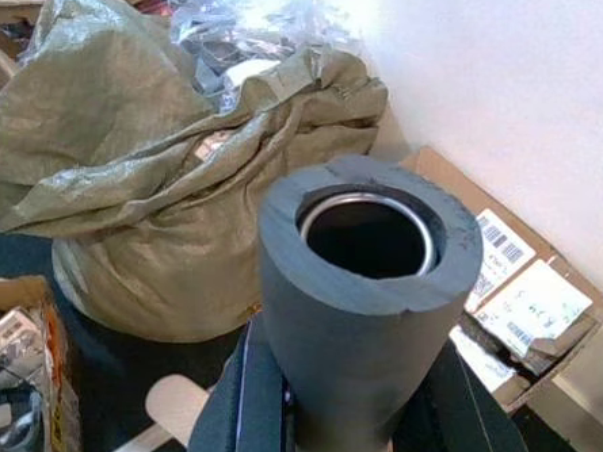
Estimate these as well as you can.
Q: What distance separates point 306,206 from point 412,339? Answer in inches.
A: 0.8 in.
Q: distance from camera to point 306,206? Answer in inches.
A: 2.8 in.
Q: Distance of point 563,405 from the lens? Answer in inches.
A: 35.7 in.
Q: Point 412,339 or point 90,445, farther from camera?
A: Point 90,445.
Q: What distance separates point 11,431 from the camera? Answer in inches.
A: 30.5 in.
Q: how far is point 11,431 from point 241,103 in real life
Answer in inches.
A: 22.9 in.
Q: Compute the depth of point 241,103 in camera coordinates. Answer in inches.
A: 30.1 in.
